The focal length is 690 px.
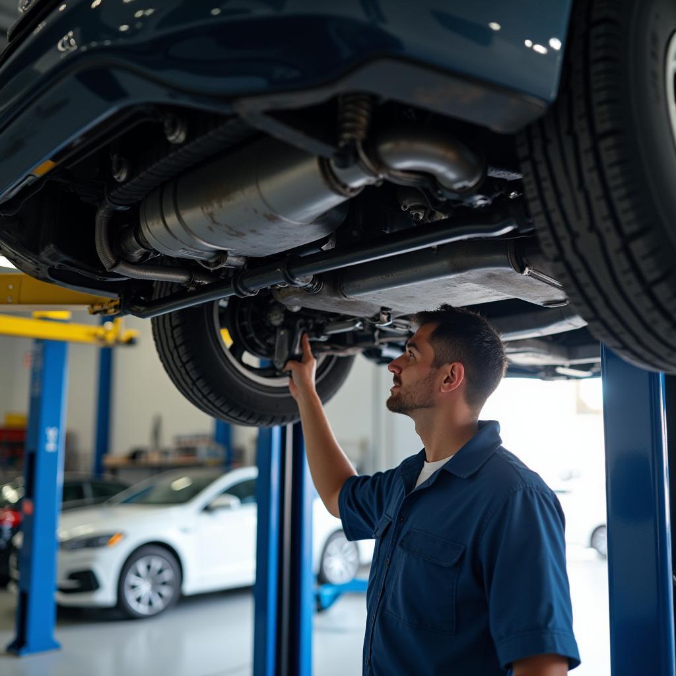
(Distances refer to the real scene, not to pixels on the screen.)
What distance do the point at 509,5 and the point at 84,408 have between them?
674 inches

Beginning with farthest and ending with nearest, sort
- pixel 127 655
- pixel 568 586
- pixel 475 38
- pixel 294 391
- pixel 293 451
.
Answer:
pixel 127 655
pixel 293 451
pixel 294 391
pixel 568 586
pixel 475 38

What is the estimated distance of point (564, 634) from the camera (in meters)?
1.31

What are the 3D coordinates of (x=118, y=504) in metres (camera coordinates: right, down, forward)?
(-2.03, 1.54, 6.41)

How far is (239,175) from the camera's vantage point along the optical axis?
122 centimetres

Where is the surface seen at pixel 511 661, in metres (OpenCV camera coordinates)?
(0.33, 0.61, 1.31)

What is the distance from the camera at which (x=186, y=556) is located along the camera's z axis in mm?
5641

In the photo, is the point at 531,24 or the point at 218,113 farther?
the point at 218,113

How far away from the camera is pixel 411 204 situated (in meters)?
1.36

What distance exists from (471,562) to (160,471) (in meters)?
12.7

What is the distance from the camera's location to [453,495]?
160 centimetres

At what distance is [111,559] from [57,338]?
172 centimetres

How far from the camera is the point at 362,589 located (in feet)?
17.3

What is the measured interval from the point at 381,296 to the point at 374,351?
110cm

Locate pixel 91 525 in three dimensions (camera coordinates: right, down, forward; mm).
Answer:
(-1981, 1504, 5559)

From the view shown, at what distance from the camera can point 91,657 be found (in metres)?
4.46

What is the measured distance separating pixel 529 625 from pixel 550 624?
0.04 metres

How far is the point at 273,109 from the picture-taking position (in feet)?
2.93

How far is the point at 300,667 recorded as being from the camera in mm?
3393

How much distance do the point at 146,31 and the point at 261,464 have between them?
286 cm

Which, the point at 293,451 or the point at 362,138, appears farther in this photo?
the point at 293,451

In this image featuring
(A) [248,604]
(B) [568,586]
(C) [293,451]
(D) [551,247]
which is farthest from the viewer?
(A) [248,604]
